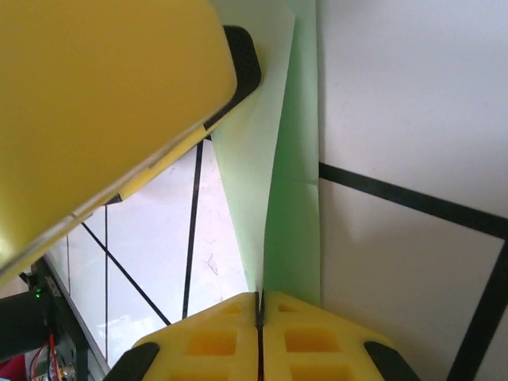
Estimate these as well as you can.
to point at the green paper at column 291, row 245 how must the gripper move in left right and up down Right: 0.009 m, up: 0.018 m
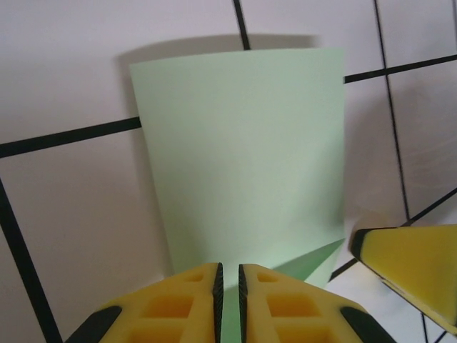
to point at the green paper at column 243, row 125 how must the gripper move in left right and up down Right: 0.005 m, up: 0.037 m
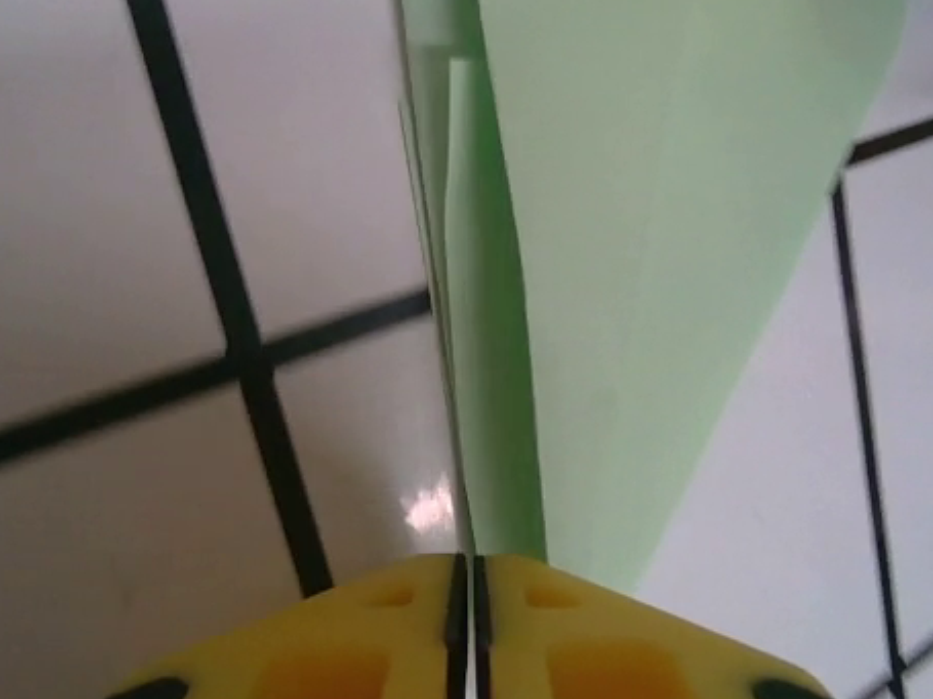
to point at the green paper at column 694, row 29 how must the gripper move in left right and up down Right: 0.032 m, up: 0.055 m
